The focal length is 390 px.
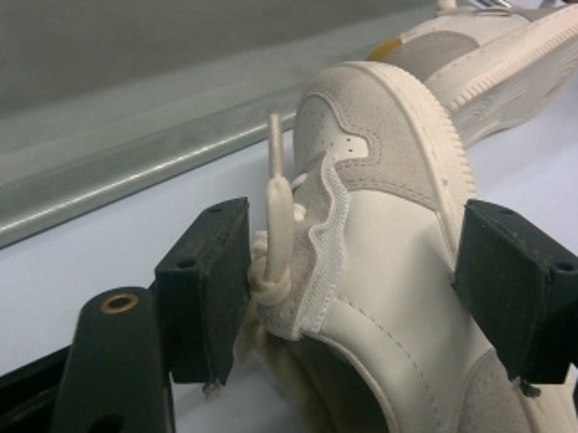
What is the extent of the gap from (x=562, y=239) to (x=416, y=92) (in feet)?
0.442

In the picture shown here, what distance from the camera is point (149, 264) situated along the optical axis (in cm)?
16.6

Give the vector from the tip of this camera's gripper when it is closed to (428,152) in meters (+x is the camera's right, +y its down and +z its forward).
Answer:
(0.024, -0.027, 0.003)

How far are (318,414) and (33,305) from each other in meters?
0.113

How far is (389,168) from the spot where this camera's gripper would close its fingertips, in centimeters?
2.5

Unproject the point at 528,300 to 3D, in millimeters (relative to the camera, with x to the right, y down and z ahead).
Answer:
(45, 16, 71)

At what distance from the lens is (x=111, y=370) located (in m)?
0.055

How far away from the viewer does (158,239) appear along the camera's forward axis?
174 mm

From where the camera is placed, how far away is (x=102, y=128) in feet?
0.672

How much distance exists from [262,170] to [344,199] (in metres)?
0.105

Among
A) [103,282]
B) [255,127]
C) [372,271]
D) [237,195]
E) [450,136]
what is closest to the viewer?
[372,271]

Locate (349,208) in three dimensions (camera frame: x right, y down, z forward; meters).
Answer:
(0.016, -0.002, 0.104)

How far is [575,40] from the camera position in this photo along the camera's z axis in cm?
20.4

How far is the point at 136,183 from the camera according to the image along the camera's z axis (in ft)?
0.606

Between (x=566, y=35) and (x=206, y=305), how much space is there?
0.766ft

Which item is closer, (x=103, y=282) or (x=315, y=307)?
(x=315, y=307)

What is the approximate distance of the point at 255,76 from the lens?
247 millimetres

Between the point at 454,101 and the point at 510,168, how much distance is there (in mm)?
79

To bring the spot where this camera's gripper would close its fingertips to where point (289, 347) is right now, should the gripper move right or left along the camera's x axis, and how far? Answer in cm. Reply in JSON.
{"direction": "left", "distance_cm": 1.8}

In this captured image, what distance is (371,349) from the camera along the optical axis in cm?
8.8

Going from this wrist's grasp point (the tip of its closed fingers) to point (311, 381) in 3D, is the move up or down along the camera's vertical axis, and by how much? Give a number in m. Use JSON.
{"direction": "down", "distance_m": 0.040}

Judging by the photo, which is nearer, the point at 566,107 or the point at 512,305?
the point at 512,305

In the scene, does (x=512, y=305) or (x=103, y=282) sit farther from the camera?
(x=103, y=282)

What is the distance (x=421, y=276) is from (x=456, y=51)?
13.9 centimetres

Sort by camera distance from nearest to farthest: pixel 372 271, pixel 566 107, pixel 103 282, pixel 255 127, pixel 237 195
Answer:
pixel 372 271
pixel 103 282
pixel 237 195
pixel 255 127
pixel 566 107

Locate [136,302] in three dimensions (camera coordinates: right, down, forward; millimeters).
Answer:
(-26, 15, 69)

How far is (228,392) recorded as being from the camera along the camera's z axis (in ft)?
0.455
